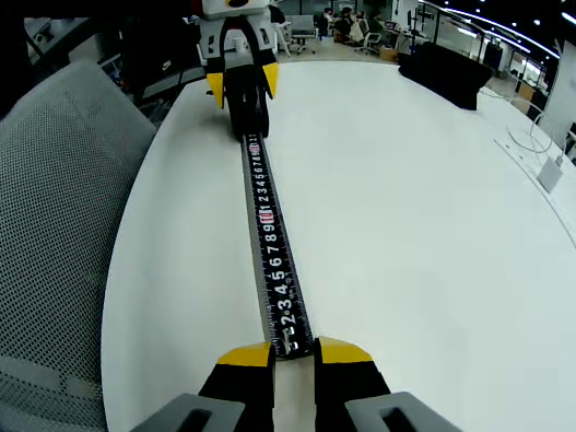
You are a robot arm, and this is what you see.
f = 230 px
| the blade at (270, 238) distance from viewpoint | 16cm |
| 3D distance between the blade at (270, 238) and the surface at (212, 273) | 5cm |
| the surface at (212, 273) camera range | 16cm |
